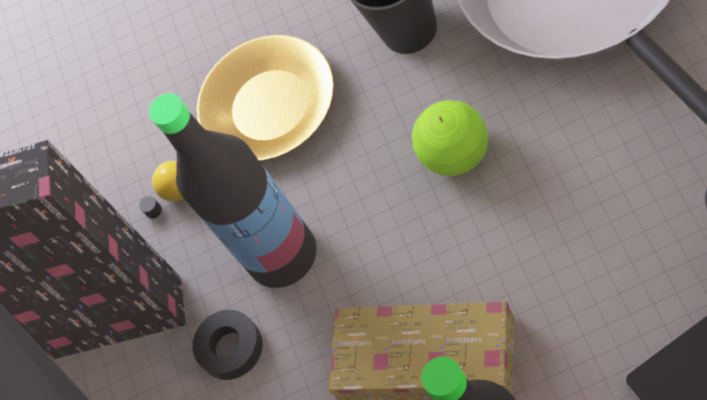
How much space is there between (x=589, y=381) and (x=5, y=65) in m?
0.792

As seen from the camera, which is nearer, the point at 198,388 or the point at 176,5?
the point at 198,388

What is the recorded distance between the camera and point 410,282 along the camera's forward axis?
4.803ft

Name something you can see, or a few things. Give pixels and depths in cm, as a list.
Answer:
- bottle (236, 197): 134.2 cm
- box (411, 339): 139.4 cm

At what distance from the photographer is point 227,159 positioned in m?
1.326

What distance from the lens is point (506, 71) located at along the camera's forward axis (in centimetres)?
153.9

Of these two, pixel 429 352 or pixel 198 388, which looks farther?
pixel 198 388

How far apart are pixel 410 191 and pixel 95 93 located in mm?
403

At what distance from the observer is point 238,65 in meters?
1.624

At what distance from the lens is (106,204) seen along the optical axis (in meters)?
1.382

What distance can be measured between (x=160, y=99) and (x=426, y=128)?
30.2 centimetres

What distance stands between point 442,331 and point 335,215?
19.7 cm

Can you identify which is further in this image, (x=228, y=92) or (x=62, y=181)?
(x=228, y=92)

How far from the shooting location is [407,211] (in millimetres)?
1500

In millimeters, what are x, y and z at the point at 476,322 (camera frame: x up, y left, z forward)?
(-114, -114, 1383)

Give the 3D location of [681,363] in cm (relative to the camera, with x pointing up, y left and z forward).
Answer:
(-14.7, -29.4, 134.1)

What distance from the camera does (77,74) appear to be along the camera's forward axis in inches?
66.95

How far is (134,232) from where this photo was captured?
4.715ft
